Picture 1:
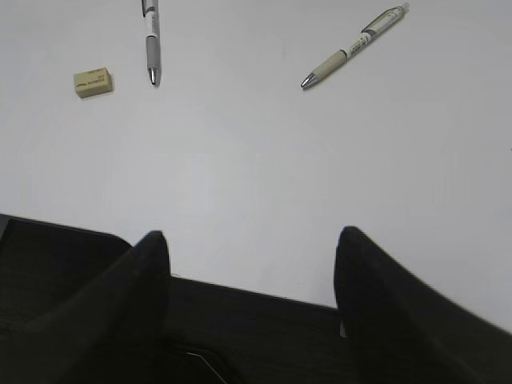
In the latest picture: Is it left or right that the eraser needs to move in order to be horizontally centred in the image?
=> right
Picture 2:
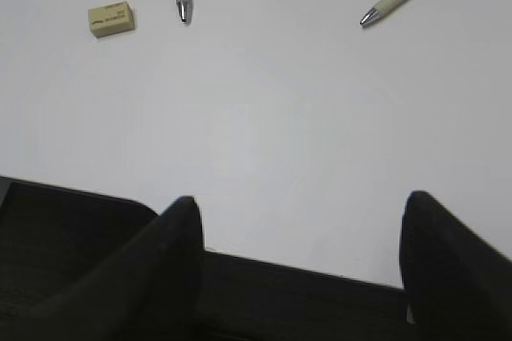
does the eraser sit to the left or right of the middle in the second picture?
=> left
